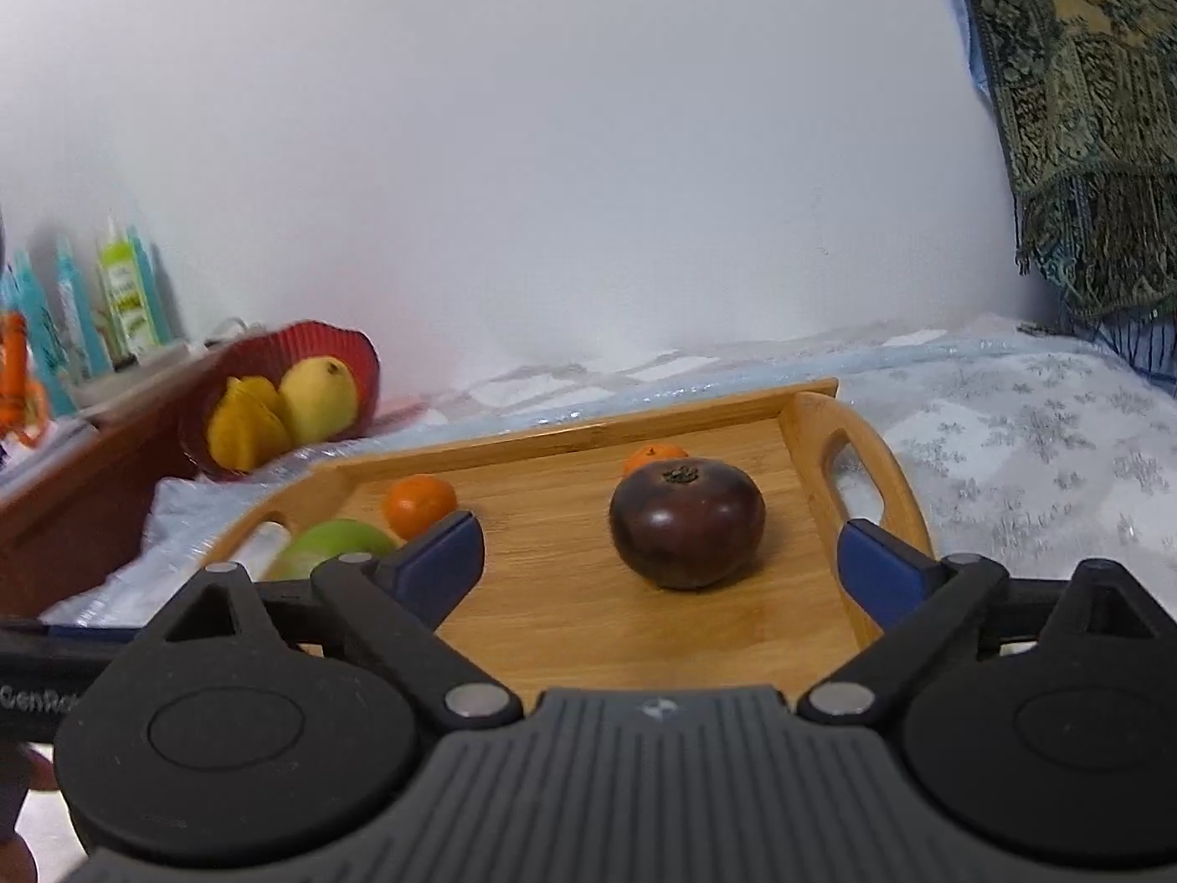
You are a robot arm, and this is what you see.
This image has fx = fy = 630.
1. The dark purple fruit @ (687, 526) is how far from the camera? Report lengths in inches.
9.3 inches.
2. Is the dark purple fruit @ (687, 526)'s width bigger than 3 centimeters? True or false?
True.
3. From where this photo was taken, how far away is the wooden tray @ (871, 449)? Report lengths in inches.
10.7 inches.
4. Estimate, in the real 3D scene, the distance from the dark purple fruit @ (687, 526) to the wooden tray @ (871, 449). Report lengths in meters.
0.095 meters.
